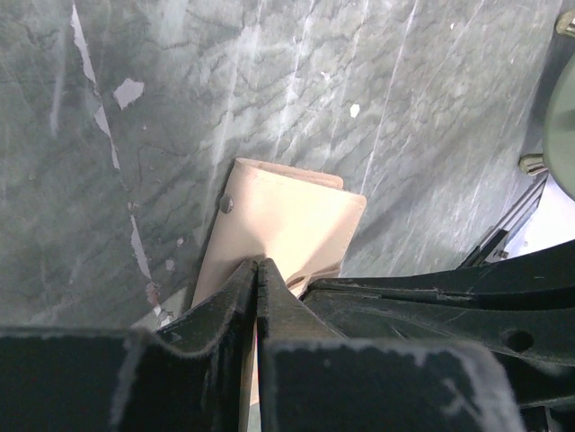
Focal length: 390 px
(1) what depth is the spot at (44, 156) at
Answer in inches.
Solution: The spot at (44, 156) appears at a camera distance of 3.7 inches.
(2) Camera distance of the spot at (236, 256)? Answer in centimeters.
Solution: The spot at (236, 256) is at a depth of 14.2 centimeters.
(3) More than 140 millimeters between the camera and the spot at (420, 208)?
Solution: Yes.
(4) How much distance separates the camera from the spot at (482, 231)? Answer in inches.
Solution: The range from the camera to the spot at (482, 231) is 18.1 inches.
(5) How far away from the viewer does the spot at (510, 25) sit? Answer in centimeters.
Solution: The camera sees the spot at (510, 25) at a depth of 29.7 centimeters.
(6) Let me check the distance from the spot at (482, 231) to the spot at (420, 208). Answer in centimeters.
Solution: The vector from the spot at (482, 231) to the spot at (420, 208) has a length of 21.3 centimeters.
